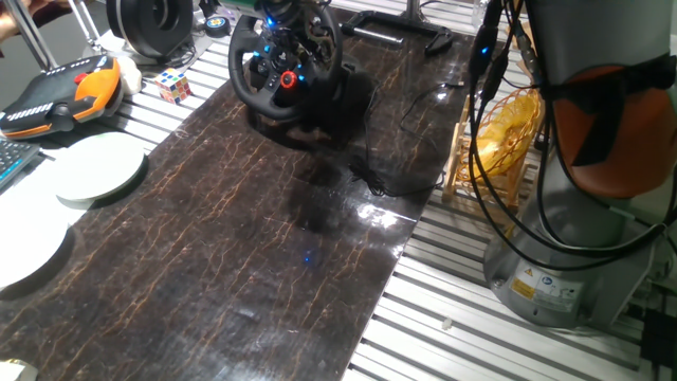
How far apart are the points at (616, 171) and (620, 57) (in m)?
0.110
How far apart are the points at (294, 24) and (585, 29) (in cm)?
45.5
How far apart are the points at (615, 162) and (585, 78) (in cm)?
8.7
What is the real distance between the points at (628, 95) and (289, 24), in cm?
50.2
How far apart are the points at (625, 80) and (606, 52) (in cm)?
3.2
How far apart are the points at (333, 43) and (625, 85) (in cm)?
48.6
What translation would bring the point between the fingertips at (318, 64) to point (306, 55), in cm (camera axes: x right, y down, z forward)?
-2.4, -1.7, 0.5
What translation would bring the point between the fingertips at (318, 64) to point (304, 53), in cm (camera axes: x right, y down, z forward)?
-2.8, -1.9, -0.2
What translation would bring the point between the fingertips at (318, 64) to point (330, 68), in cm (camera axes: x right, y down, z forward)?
2.2, 1.4, -2.5
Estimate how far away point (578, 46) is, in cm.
46.1
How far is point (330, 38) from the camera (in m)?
0.805
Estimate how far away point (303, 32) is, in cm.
80.4
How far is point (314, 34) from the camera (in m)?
0.805
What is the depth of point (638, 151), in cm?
46.5
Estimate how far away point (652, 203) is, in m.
0.488
